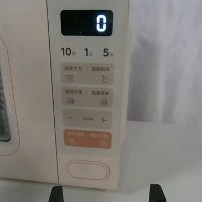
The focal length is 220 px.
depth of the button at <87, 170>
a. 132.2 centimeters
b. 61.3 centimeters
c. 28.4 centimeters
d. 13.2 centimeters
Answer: c.
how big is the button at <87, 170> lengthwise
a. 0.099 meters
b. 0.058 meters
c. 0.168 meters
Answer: b.
